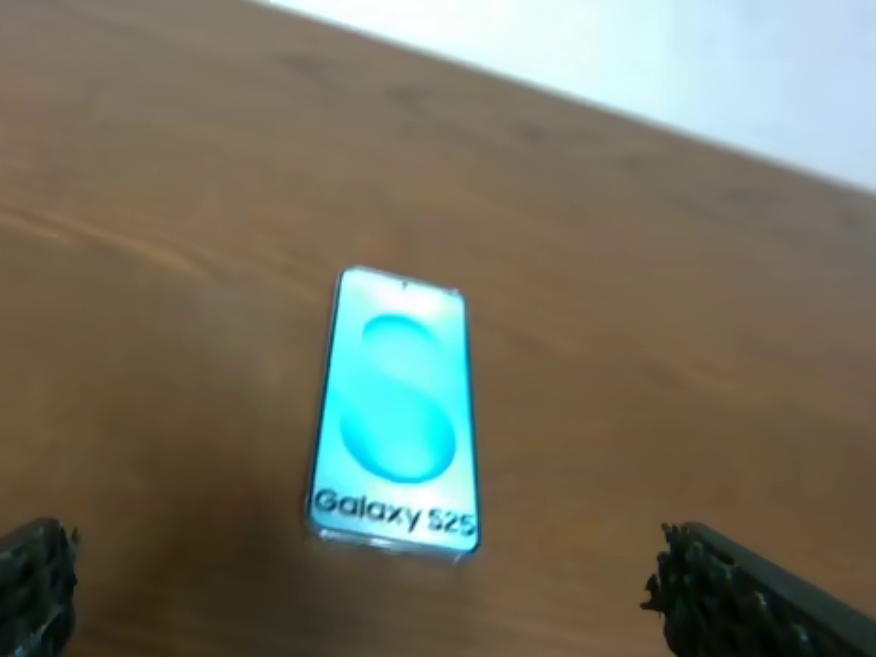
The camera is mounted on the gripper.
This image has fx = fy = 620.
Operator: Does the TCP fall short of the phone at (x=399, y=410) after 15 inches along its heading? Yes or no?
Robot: No.
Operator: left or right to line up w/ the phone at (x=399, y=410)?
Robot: right
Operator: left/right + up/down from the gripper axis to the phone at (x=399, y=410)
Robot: Right 0.6 inches and down 2.9 inches.
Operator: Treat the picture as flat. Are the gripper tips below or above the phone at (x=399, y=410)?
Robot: Below.
